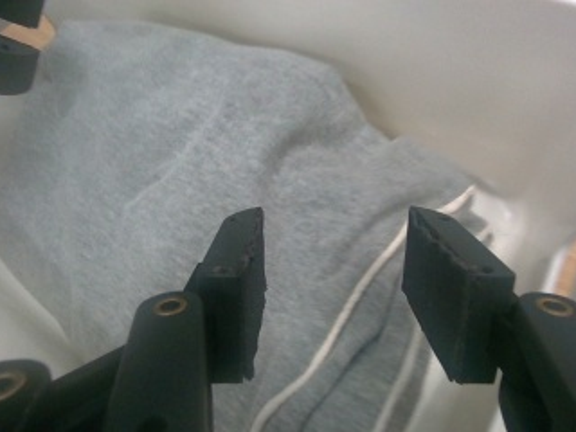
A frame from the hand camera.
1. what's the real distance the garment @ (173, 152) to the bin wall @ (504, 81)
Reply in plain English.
14.2 centimeters
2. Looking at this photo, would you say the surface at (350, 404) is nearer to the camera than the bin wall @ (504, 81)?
Yes.
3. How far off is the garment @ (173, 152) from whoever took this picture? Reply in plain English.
The garment @ (173, 152) sits about 17.1 centimeters away.
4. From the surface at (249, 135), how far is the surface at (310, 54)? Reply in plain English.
Approximately 7.1 centimeters.
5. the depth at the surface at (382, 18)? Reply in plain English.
That's 17.0 centimeters.
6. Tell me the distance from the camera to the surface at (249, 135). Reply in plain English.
I'd estimate 16.6 centimeters.
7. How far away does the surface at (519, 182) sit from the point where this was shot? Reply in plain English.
The depth is 18.9 centimeters.
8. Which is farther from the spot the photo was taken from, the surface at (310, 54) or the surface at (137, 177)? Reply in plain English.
The surface at (310, 54) is deeper.
